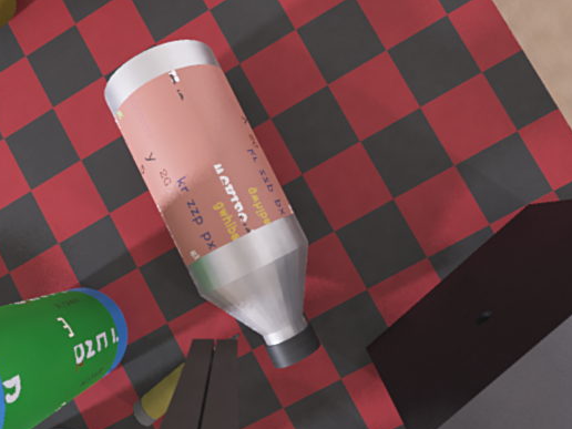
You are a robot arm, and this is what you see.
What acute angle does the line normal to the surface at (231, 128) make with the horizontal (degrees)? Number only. 42
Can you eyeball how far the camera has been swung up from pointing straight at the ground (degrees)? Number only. 4
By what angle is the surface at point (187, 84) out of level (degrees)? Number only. 27
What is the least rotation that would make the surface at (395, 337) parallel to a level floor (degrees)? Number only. 90
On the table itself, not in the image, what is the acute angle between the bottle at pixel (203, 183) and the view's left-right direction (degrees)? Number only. 63
